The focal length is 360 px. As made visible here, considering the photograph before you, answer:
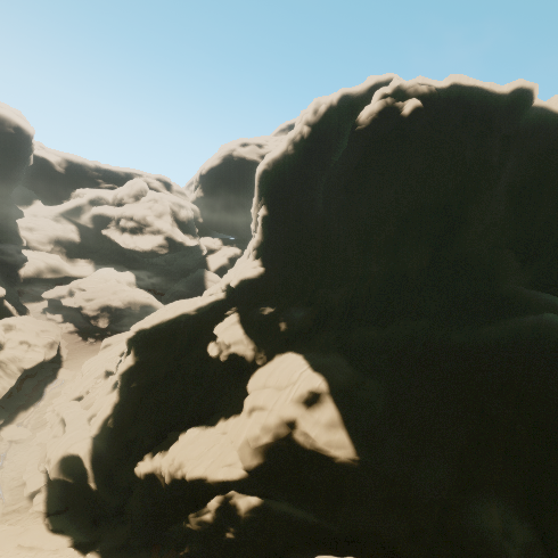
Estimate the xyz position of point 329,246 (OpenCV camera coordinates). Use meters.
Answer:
(4.99, -3.10, 35.06)

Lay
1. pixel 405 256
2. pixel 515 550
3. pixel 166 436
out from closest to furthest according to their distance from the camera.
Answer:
pixel 515 550
pixel 166 436
pixel 405 256

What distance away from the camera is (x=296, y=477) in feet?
80.5

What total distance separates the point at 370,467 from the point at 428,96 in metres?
28.0

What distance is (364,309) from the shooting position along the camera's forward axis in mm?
33511

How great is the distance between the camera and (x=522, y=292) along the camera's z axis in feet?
101

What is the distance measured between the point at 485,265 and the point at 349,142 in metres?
15.5

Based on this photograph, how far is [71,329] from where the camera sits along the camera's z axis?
203 ft

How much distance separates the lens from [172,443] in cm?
2875

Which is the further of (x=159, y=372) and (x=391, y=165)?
(x=159, y=372)

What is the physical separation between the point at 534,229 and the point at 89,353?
2407 inches

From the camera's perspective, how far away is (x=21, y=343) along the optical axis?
1888 inches

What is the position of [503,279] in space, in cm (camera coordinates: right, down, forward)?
(1946, 7, 3060)

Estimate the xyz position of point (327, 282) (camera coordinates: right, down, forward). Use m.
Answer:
(4.95, 0.43, 36.29)

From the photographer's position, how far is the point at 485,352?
2803cm

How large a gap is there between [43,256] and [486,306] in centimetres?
8492

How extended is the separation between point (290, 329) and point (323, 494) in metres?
12.8

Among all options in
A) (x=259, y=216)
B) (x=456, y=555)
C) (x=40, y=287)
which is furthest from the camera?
(x=40, y=287)

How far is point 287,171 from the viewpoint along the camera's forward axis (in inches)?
1359

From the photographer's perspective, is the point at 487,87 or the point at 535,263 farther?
the point at 535,263

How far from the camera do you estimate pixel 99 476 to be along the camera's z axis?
32.4 meters

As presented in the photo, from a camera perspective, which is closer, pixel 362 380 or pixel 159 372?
pixel 362 380

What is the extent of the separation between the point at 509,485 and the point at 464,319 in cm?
1291
